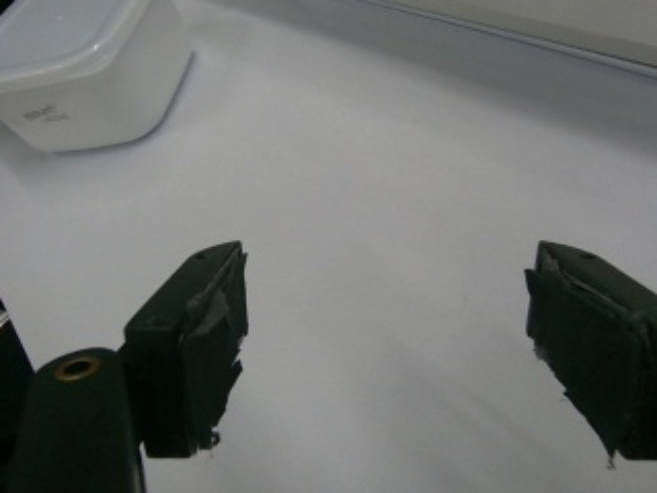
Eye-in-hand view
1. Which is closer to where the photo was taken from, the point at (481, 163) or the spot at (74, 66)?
The point at (481, 163).
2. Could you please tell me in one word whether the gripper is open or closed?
Open
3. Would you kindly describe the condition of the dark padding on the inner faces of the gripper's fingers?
The padding is worn, with torn and ragged edges.
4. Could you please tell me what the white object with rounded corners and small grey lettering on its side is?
It is a plastic container with a lid.
